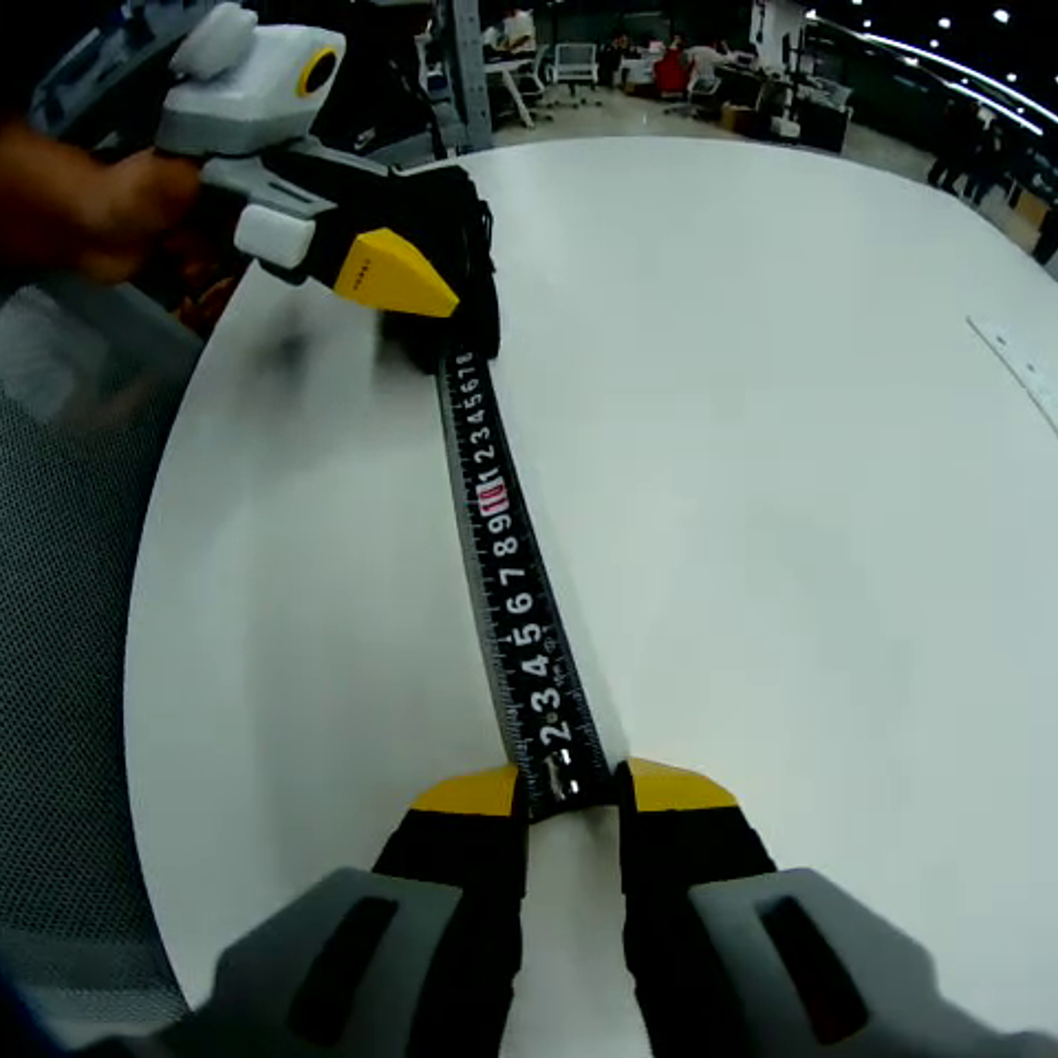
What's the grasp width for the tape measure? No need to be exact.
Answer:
About 25mm, judging by the image.
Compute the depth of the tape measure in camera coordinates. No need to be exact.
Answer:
The camera is 125mm from the tape measure.
